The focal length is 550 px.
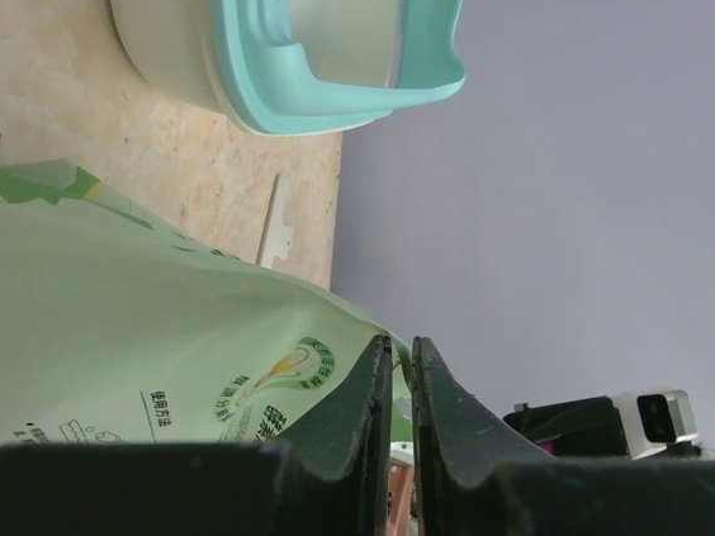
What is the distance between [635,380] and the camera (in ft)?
3.03

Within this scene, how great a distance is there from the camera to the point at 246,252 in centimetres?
62.6

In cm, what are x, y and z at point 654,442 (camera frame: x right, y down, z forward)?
(25.9, 15.2, 45.1)

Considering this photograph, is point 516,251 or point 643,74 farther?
point 516,251

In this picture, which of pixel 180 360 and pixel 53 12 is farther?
pixel 53 12

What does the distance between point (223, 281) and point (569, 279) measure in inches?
33.10

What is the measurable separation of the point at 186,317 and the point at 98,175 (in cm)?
25.7

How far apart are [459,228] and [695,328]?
43.1 cm

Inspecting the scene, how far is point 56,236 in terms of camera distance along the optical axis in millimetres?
182

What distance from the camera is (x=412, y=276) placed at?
38.98 inches

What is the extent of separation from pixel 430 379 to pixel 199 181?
0.44 metres

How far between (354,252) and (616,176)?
465 millimetres

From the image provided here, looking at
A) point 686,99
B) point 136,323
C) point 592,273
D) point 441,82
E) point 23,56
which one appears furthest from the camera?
point 592,273

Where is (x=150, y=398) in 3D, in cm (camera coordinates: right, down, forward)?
(-6.3, 4.0, 17.3)

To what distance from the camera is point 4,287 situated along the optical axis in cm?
17.1

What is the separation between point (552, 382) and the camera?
968mm

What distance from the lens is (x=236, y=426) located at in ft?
0.63

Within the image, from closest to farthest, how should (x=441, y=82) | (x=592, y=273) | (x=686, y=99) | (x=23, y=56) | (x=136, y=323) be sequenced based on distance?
1. (x=136, y=323)
2. (x=23, y=56)
3. (x=441, y=82)
4. (x=686, y=99)
5. (x=592, y=273)

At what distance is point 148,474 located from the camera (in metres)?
0.03

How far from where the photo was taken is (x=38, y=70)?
322 mm

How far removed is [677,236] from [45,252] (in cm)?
90.6

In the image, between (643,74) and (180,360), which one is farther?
(643,74)

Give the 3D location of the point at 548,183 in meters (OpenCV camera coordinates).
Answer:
(0.315, -0.140, 0.880)
